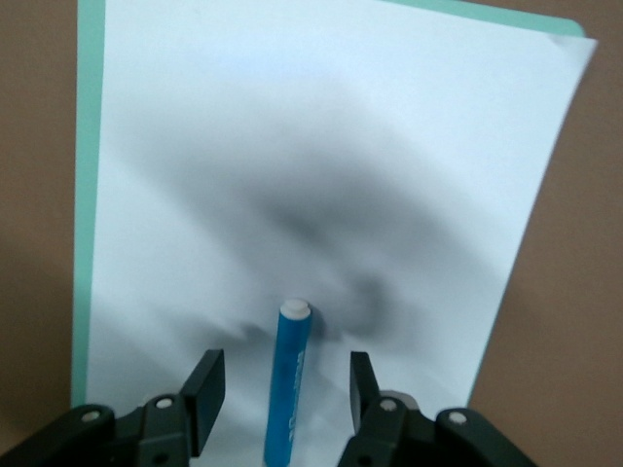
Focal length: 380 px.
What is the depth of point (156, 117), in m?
0.178
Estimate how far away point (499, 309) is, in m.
0.190
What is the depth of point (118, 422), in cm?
11.1
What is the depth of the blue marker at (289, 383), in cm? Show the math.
Real size ≈ 1.4 cm
Edge pixels: (272, 381), (299, 385)
Apparent size = √((299 − 272)² + (385 − 381)²) = 27 px
Distance from the camera = focal length × real size ÷ apparent size = 380 × 1.4 ÷ 27 = 19.7 cm
